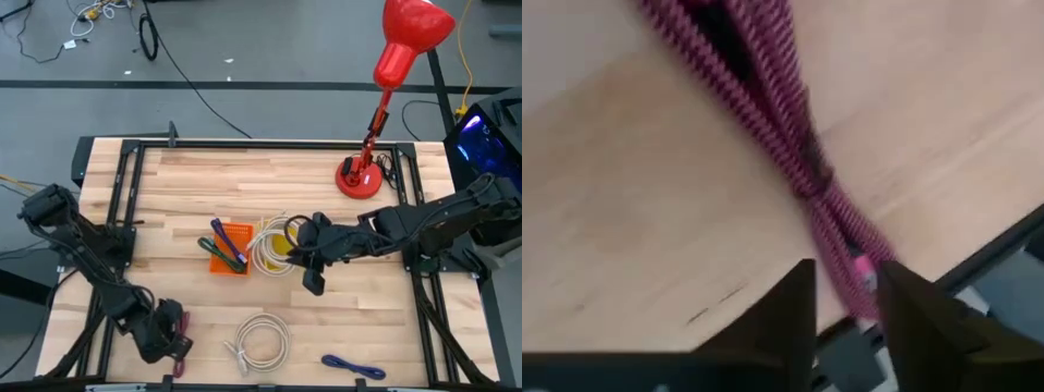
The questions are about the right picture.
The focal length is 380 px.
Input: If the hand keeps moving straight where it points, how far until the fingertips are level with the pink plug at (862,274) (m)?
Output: 0.039 m
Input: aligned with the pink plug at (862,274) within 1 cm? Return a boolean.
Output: false
